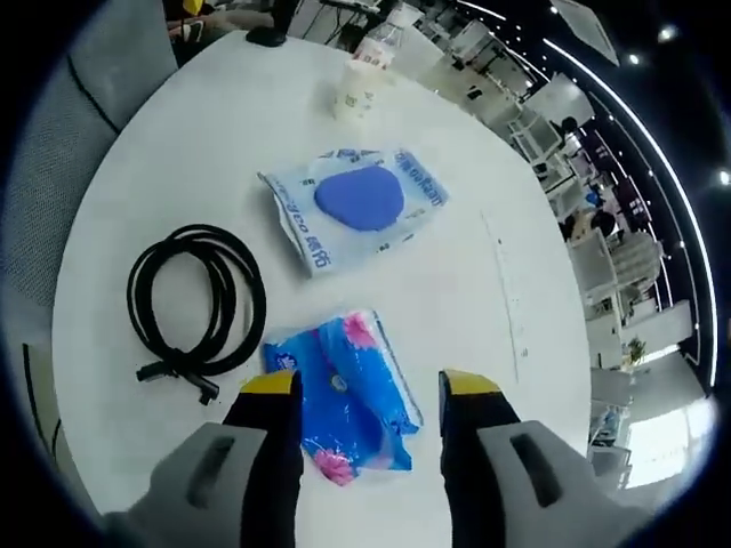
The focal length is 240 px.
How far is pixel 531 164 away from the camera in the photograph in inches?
79.83

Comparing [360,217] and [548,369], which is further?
[548,369]

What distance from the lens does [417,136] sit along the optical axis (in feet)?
1.26

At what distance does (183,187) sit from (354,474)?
291 mm

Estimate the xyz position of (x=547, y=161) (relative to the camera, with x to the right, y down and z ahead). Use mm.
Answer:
(2122, -1303, 2093)

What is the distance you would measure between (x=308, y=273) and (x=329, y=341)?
75 mm

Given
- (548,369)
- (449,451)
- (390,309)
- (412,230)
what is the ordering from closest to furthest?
(449,451) < (390,309) < (412,230) < (548,369)

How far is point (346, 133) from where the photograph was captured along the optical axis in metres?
0.29

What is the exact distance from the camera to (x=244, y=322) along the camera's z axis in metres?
0.16

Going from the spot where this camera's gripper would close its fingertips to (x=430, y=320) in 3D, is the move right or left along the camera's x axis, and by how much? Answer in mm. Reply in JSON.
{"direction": "right", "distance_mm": 52}

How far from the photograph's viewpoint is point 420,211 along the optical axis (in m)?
0.28

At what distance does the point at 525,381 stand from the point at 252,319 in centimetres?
39.5

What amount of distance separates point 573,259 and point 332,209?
6.494ft

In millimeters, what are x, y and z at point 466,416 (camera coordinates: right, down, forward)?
(34, 52, 70)

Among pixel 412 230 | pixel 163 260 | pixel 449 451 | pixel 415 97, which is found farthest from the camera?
pixel 415 97

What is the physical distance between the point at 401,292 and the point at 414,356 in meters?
0.07

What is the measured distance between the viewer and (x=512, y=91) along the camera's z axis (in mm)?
3479

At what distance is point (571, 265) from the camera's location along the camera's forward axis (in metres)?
0.65

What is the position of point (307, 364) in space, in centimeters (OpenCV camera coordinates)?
(-4.6, 6.9, 16.4)

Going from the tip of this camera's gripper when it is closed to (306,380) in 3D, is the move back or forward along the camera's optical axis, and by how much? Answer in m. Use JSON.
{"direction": "forward", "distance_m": 0.033}

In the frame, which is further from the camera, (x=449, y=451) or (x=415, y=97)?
(x=415, y=97)

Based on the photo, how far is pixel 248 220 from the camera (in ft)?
0.63

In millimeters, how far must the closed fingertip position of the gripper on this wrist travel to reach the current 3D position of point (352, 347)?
34

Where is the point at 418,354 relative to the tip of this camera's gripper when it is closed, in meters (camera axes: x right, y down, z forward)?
(0.037, 0.029, 0.100)

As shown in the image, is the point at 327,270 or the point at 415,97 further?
the point at 415,97

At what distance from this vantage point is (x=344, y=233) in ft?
0.73

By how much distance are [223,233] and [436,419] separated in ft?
0.87
